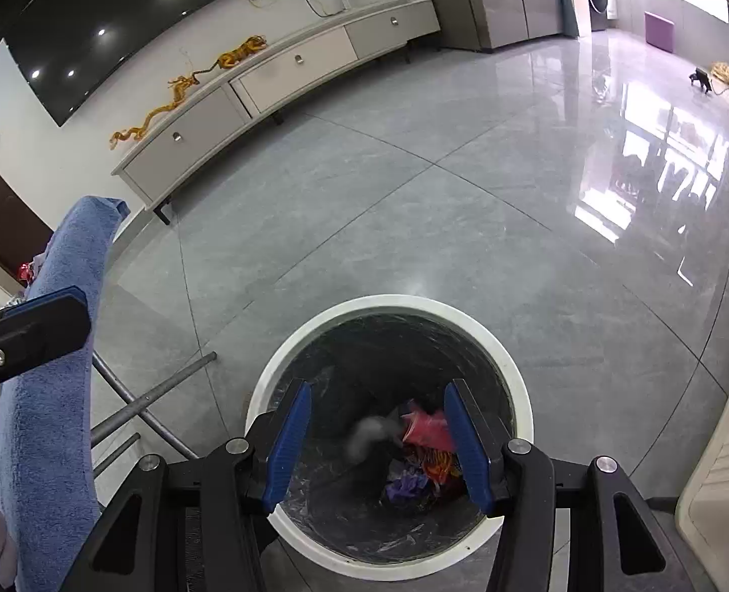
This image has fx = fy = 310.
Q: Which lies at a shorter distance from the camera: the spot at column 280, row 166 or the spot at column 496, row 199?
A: the spot at column 496, row 199
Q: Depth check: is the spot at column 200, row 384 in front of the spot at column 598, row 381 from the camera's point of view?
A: no
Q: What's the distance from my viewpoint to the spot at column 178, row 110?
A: about 956 millimeters
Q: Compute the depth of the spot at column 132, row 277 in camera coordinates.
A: about 1136 millimeters
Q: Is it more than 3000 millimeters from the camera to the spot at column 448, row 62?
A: no
